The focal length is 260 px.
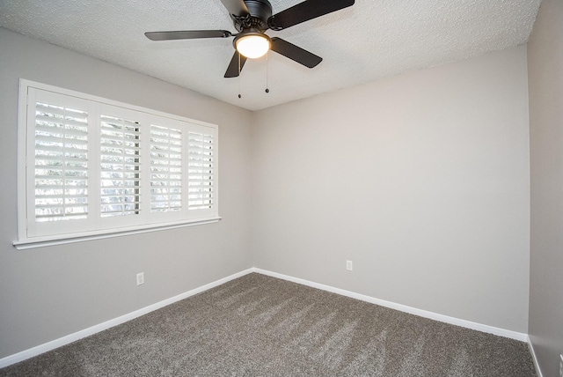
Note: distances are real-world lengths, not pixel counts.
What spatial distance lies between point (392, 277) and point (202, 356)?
2024 mm

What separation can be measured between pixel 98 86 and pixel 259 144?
2113 mm

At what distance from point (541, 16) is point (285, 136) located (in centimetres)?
262

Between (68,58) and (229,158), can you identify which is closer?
(68,58)

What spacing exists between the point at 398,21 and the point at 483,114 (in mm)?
1191

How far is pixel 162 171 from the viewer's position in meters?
2.89

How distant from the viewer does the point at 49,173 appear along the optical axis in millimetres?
2133

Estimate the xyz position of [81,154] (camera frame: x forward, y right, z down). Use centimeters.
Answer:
(229, -177, -30)

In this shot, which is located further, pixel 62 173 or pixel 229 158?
pixel 229 158

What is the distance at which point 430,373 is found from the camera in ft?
6.01

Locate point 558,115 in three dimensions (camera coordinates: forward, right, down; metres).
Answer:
(1.47, 1.57, -0.41)

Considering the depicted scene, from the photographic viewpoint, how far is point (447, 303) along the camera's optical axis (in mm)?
2500

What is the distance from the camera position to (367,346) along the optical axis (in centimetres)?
213

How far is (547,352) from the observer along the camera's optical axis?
162 centimetres

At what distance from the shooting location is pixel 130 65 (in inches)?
100

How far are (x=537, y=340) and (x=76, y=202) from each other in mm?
3791

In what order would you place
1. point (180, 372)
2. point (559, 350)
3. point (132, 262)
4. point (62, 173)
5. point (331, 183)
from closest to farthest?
point (559, 350), point (180, 372), point (62, 173), point (132, 262), point (331, 183)

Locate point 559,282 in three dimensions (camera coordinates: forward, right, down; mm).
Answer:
(1433, 1545, 520)

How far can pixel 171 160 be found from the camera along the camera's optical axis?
2.99 m

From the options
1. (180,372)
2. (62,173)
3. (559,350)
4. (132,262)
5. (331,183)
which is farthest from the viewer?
(331,183)

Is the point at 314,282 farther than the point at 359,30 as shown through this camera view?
Yes

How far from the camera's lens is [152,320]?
2.59 metres

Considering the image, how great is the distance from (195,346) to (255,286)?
52.5 inches
